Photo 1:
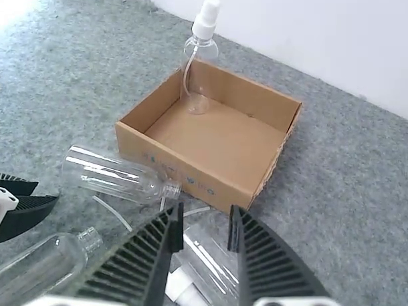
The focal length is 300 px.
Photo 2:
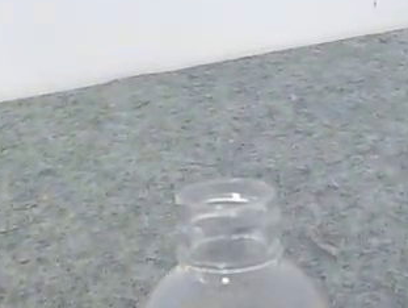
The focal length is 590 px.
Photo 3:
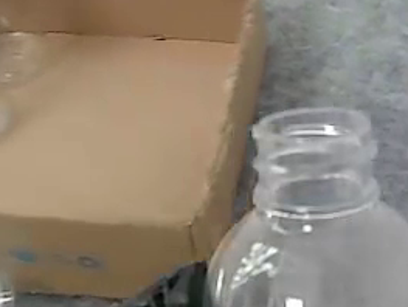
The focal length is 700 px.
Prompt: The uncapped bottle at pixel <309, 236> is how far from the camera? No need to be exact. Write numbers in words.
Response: twelve centimetres

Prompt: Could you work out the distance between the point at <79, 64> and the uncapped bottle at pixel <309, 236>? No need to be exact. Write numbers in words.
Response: twenty-seven centimetres

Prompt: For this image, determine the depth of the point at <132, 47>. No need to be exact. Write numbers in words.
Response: thirty-seven centimetres

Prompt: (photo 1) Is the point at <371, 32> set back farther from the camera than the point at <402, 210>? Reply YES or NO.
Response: YES

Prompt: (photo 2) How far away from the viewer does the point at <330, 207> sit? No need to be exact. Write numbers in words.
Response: thirty-five centimetres

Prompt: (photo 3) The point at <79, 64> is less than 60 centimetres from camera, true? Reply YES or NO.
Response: YES

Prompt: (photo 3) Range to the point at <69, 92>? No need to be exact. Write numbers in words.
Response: thirty-six centimetres

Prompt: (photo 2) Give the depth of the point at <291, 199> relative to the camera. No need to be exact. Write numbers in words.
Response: thirty-six centimetres

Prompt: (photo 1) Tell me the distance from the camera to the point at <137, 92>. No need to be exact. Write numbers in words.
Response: forty-four centimetres

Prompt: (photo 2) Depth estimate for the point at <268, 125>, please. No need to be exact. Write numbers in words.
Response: forty-two centimetres

